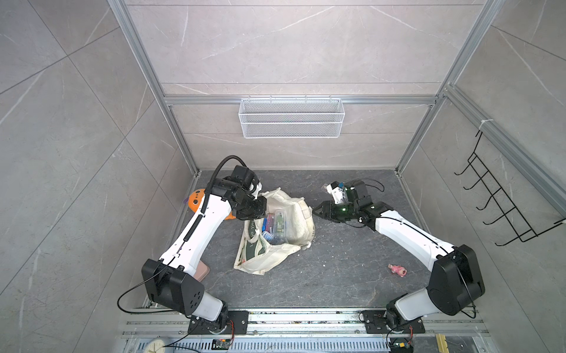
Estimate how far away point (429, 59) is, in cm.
83.2
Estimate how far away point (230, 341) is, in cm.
71.6
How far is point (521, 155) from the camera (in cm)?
60.1
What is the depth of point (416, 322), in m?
0.748
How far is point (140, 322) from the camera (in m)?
0.763
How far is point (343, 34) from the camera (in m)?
0.761
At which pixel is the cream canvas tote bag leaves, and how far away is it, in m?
(256, 255), 0.722 m
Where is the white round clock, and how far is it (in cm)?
(155, 346), 67.6 cm
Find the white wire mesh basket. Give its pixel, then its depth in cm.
(305, 121), 95.5 cm
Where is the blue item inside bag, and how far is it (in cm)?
(268, 227), 92.4 cm
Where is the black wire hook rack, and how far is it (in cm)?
(484, 179), 74.9 cm
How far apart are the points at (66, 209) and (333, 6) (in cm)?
97.6
